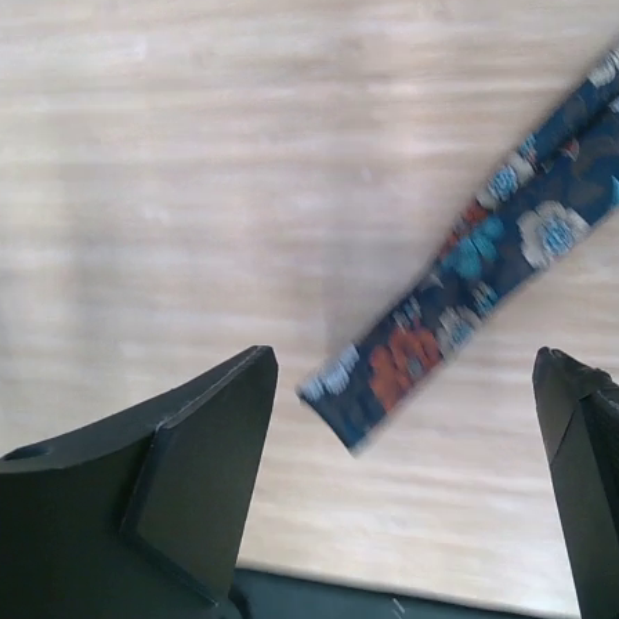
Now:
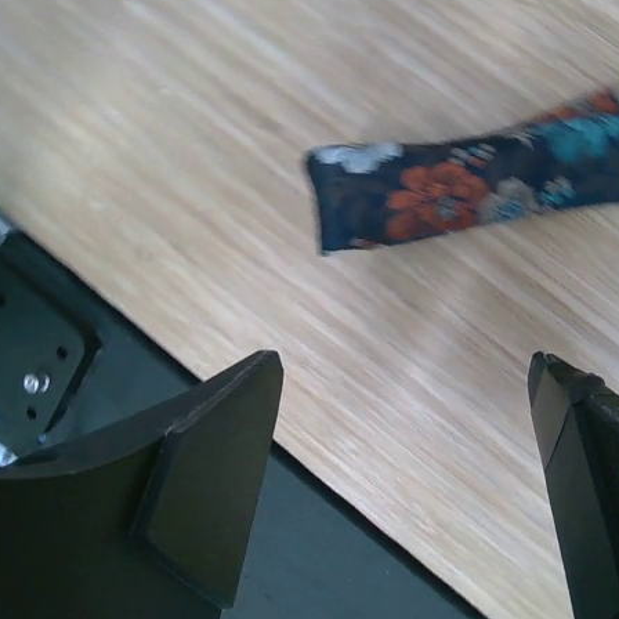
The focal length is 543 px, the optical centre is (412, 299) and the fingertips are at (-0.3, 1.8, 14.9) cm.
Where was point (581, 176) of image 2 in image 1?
[492, 277]
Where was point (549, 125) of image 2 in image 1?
[446, 256]
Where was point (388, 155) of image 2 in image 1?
[351, 365]
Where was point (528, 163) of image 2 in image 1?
[450, 293]
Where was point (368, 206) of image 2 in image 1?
[362, 401]
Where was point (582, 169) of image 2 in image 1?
[489, 272]
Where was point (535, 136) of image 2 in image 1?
[442, 272]
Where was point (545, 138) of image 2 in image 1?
[450, 268]
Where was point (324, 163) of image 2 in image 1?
[314, 401]
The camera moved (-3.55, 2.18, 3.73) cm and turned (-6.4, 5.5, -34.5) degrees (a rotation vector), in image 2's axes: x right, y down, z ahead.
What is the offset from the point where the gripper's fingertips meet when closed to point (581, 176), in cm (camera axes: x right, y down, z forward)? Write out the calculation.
In image 1: (492, 277)
Lens distortion: small
Without the rotation = (492, 277) rotated by (6.4, -5.5, 34.5) degrees = (459, 254)
Disparity in x = 459 − 581 = -122 px
Pixels from centre = 459 − 412 = 47 px
Depth = (focal length × move right − pixels from centre × move ahead) / disparity = (543 × (-3.55) − 47 × 3.73) / (-122) = (-1927.65 − 175.31) / (-122) = -2102.96 / (-122) = 17.2 cm
Right of the camera = (x − centre x) × depth / focal length = (581 − 412) × 17.2 / 543 = 5.4 cm
Down from the camera = (y − centre y) × depth / focal length = (176 − 299) × 17.2 / 543 = -3.9 cm
From the fingertips = (right, down, depth) − fingertips = (5.4, -3.9, 17.2) − (-0.3, 1.8, 14.9) = (5.7, -5.7, 2.3) cm
Between the fingers? no
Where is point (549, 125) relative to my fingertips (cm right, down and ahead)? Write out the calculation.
In image 1: (446, 256)
Lens distortion: small
Without the rotation = (446, 256) rotated by (6.4, -5.5, 34.5) degrees = (433, 210)
Disparity in x = 433 − 549 = -116 px
Pixels from centre = 433 − 412 = 21 px
Depth = (focal length × move right − pixels from centre × move ahead) / disparity = (543 × (-3.55) − 21 × 3.73) / (-116) = (-1927.65 − 78.33) / (-116) = -2005.98 / (-116) = 17.3 cm
Right of the camera = (x − centre x) × depth / focal length = (549 − 412) × 17.3 / 543 = 4.4 cm
Down from the camera = (y − centre y) × depth / focal length = (125 − 299) × 17.3 / 543 = -5.5 cm
From the fingertips = (right, down, depth) − fingertips = (4.4, -5.5, 17.3) − (-0.3, 1.8, 14.9) = (4.7, -7.3, 2.4) cm
Between the fingers? no
